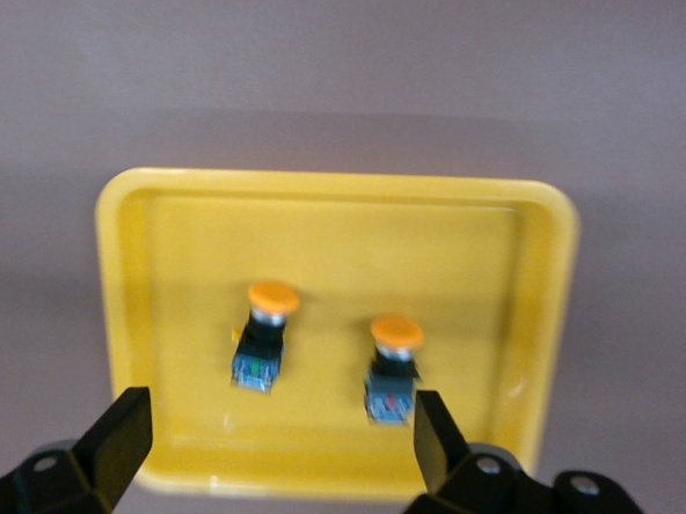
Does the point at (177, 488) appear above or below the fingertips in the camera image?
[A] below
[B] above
[A] below
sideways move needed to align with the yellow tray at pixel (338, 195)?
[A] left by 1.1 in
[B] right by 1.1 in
[B] right by 1.1 in
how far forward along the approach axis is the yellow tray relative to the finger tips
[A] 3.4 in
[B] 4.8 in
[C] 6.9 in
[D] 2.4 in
[C] 6.9 in
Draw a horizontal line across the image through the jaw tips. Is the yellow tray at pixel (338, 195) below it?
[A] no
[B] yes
[A] no
